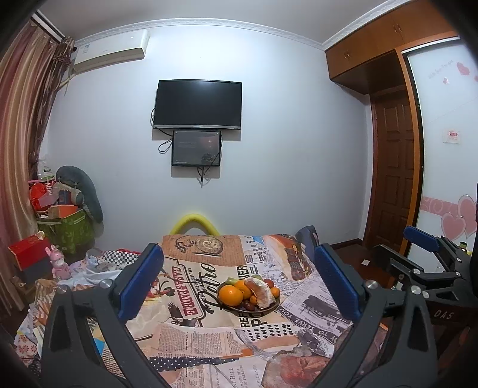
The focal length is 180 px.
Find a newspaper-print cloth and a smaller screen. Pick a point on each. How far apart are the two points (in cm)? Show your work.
Newspaper-print cloth: pixel (209, 334), depth ≈ 34.1 cm
Smaller screen: pixel (196, 148), depth ≈ 138.8 cm
Offset across the image ≈ 73.4 cm
Depth offset = 138.8 − 34.1 = 104.7 cm
Straight-line distance = √(offset across the image² + depth offset²) = √(73.4² + 104.7²) = 127.9 cm
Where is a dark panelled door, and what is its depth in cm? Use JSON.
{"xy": [393, 173], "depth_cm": 153.0}
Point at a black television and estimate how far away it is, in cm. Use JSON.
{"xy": [198, 104], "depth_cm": 134.2}
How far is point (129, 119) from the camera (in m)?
1.284
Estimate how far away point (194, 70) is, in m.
1.339
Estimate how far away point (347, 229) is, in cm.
201.0
